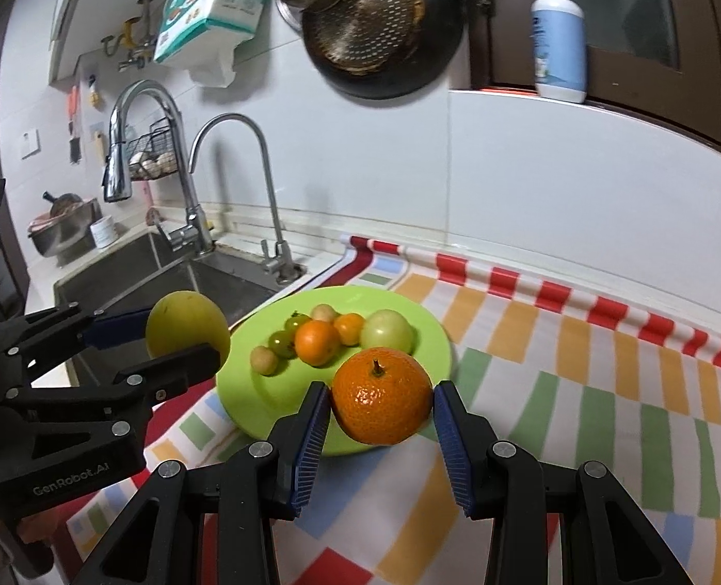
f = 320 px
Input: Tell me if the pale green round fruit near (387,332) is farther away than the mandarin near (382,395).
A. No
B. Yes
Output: B. Yes
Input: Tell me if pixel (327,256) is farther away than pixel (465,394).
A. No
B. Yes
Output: B. Yes
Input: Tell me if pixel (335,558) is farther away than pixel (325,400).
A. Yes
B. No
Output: A. Yes
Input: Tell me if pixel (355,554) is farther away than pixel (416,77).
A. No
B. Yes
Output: A. No
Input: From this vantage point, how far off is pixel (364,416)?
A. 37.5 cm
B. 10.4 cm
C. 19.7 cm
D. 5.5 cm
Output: B. 10.4 cm
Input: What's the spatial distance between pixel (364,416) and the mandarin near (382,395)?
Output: 1.0 cm
